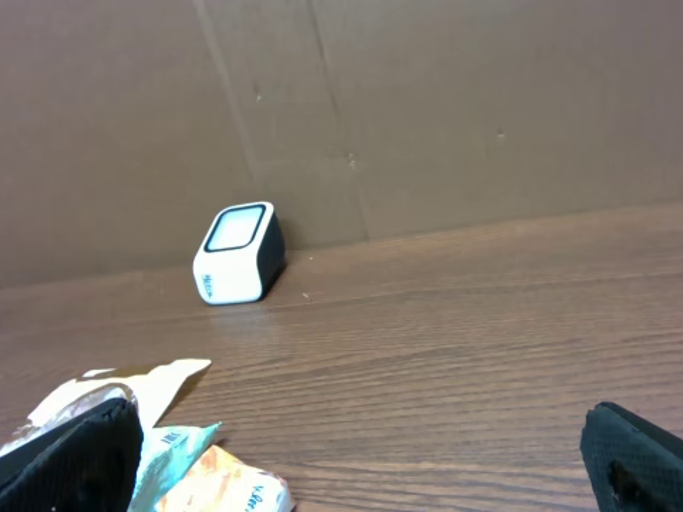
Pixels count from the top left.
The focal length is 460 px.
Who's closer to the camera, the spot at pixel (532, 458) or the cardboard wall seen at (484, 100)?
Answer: spot at pixel (532, 458)
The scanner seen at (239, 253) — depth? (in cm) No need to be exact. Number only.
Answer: 57
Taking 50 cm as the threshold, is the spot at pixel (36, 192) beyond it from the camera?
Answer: Yes.
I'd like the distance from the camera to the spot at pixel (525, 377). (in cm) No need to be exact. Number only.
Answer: 35
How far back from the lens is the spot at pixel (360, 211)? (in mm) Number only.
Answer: 657
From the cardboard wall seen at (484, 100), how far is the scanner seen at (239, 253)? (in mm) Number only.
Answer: 349
